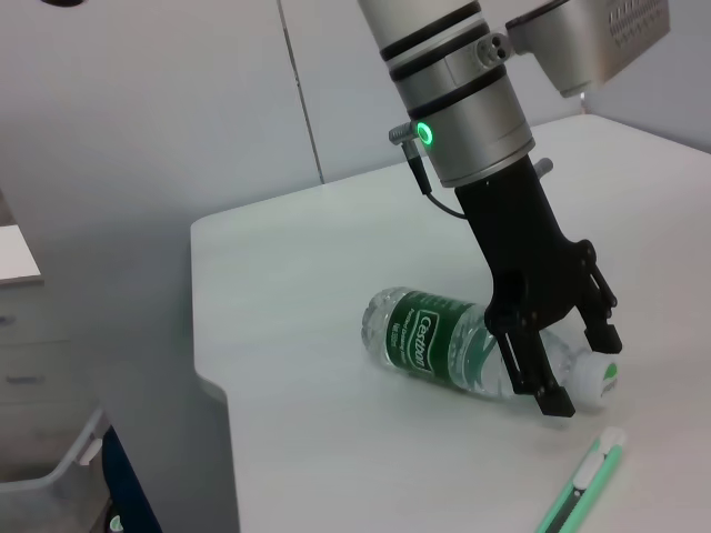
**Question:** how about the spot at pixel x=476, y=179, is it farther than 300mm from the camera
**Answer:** Yes.

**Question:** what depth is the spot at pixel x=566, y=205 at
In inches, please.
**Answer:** The camera is 28.6in from the spot at pixel x=566, y=205.

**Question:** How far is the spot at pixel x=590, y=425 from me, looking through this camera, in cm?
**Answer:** Estimated at 42.2cm.

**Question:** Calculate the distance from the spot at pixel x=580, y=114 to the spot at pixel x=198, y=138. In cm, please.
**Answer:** About 55.4cm, straight-line.

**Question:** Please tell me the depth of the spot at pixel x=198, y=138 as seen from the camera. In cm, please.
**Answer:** It's 88.8cm away.

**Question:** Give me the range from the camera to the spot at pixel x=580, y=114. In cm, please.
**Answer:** I'd estimate 100.4cm.

